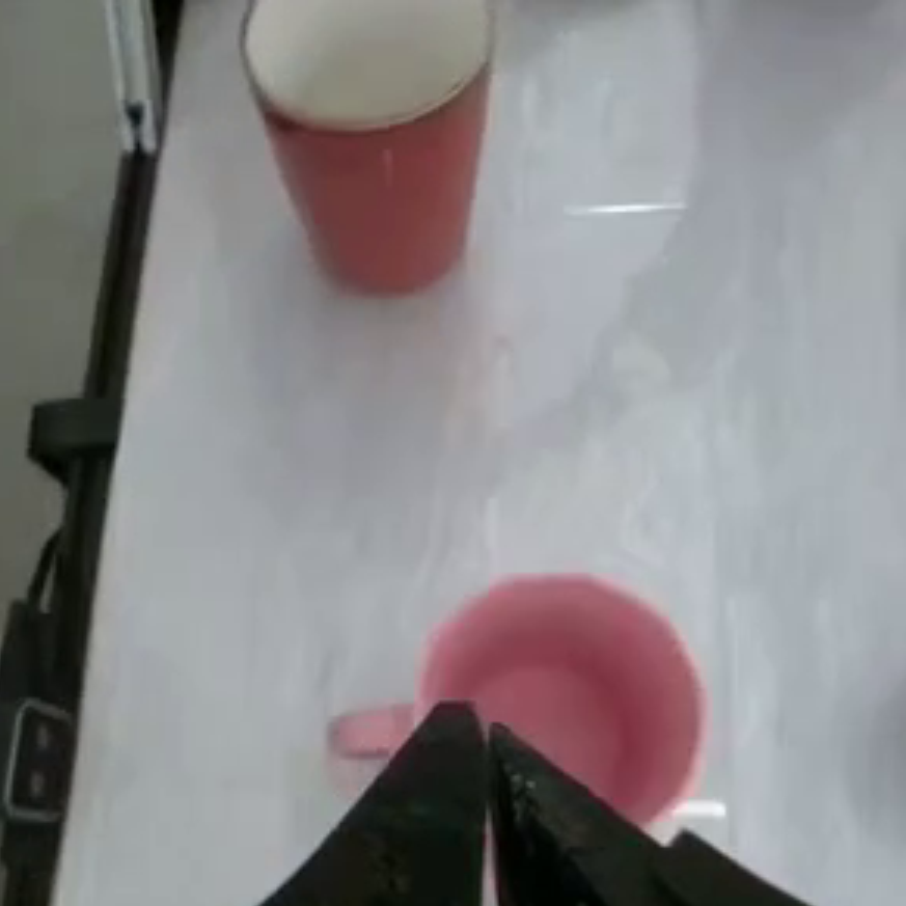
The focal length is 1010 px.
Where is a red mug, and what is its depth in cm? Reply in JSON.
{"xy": [368, 66], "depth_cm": 36.4}
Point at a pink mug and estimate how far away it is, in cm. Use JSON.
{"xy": [555, 649], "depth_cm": 37.0}
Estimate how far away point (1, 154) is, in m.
1.593
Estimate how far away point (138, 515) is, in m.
0.451
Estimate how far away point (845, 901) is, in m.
0.372
